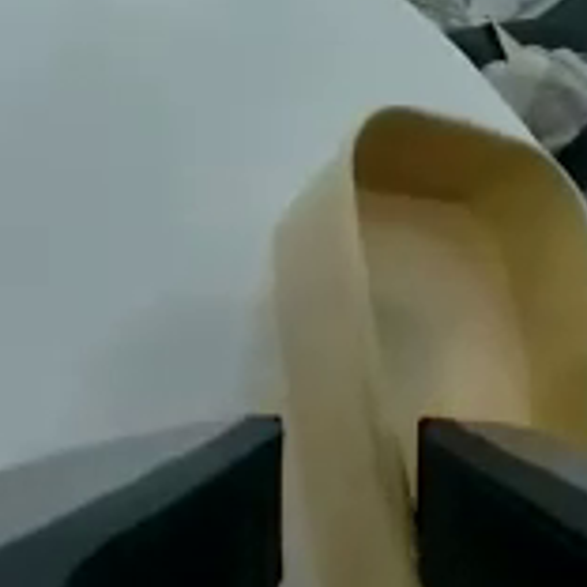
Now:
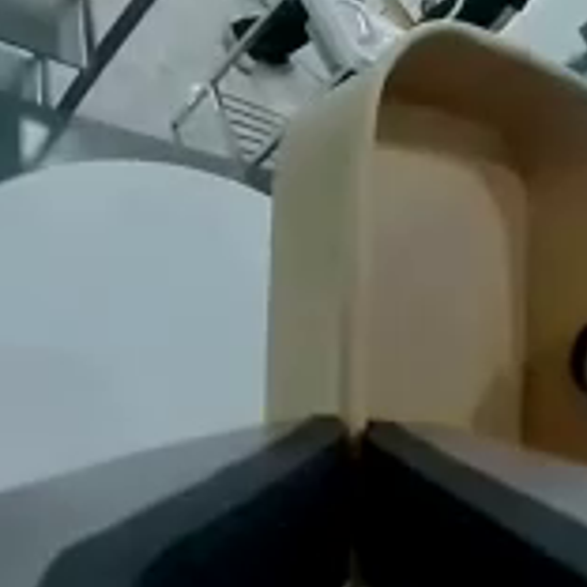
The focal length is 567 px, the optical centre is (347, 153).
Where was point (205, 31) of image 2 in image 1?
out of view
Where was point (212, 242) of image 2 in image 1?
out of view
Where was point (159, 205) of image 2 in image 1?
out of view
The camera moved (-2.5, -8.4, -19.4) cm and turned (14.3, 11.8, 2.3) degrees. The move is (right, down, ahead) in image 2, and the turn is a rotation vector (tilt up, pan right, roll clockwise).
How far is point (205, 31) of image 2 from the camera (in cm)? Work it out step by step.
Same point in image 1: out of view, so can't triangulate
Depth ~ 271.5 cm
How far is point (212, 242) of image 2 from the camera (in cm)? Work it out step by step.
Same point in image 1: out of view, so can't triangulate
Depth ~ 37.8 cm
